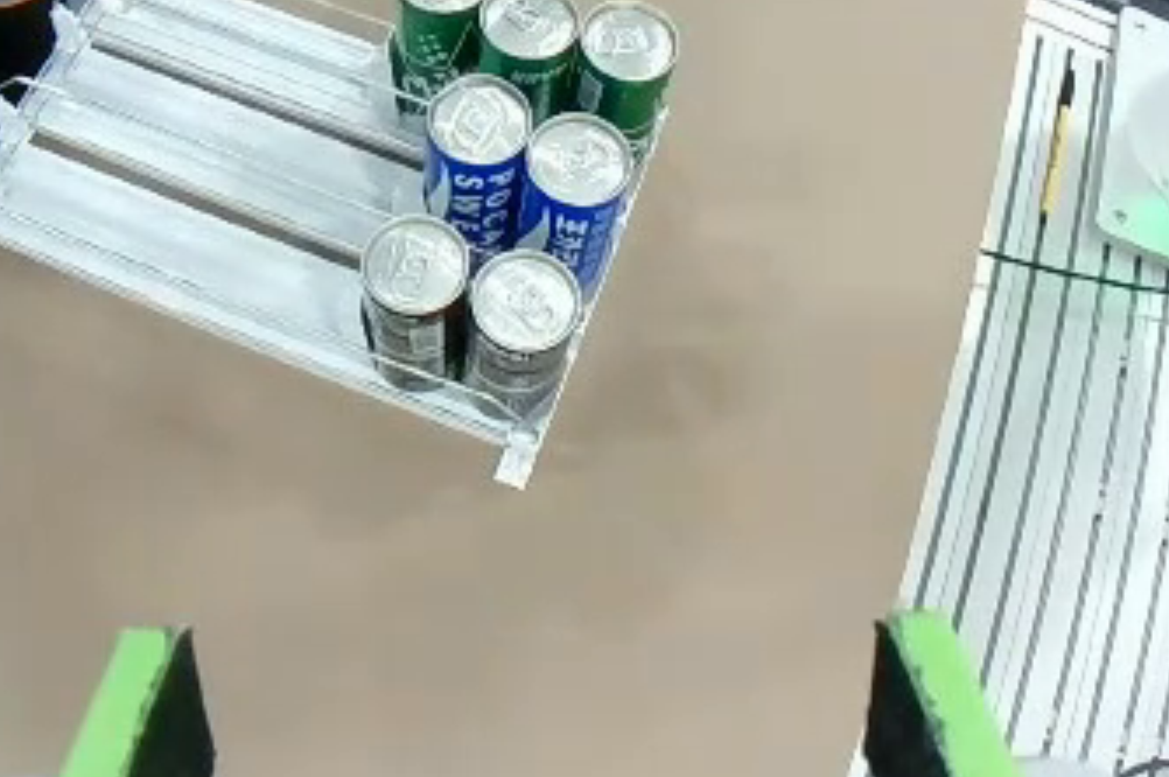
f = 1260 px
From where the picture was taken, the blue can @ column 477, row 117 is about 60.9 cm away.
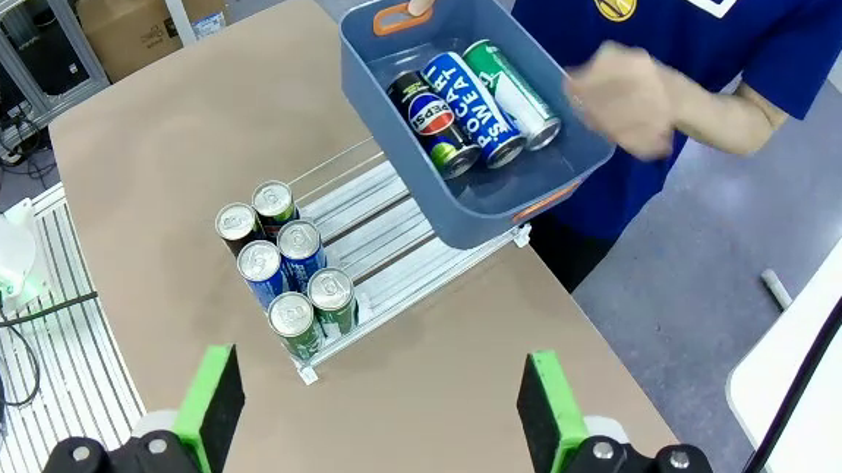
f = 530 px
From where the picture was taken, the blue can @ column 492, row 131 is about 51.6 cm away.
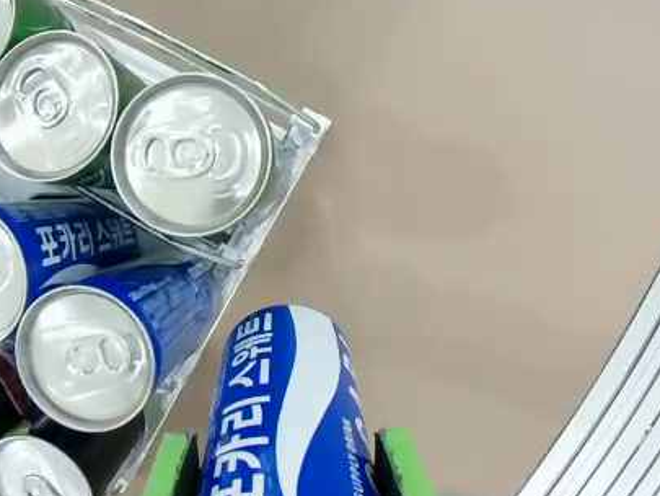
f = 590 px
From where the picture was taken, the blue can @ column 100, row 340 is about 19.0 cm away.
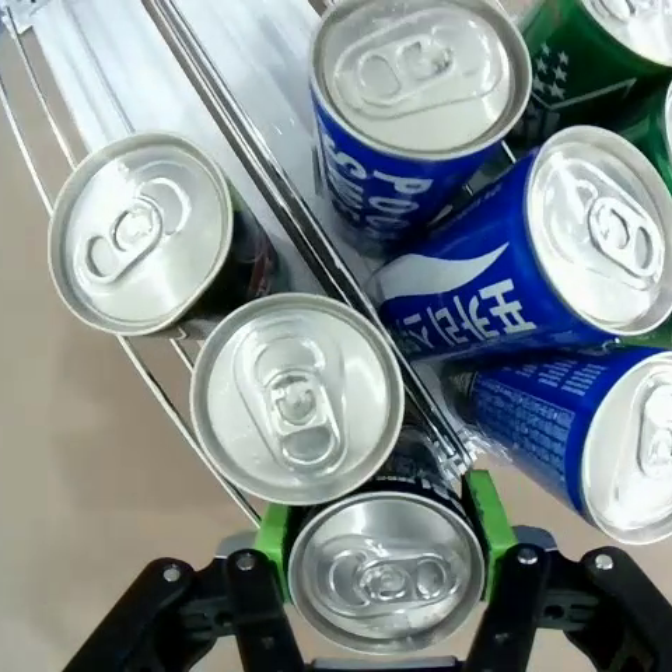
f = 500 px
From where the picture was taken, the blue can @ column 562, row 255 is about 10.7 cm away.
